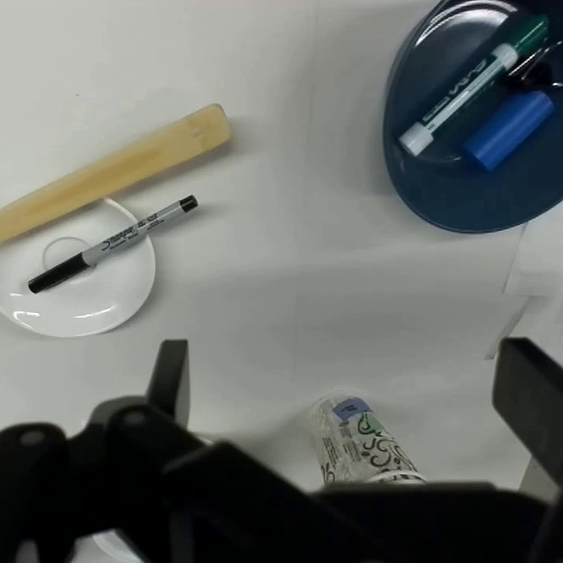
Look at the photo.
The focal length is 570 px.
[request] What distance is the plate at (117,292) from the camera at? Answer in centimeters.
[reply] Maybe 43.6 cm.
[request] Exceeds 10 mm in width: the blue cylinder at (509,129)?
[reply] Yes
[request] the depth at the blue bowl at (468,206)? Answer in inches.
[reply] 16.3 in or so.
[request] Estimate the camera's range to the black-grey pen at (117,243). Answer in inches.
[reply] About 15.5 in.
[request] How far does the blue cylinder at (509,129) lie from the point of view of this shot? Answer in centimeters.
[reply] 40.5 cm or so.
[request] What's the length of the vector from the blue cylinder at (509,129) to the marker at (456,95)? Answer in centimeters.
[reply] It's about 4.7 cm.
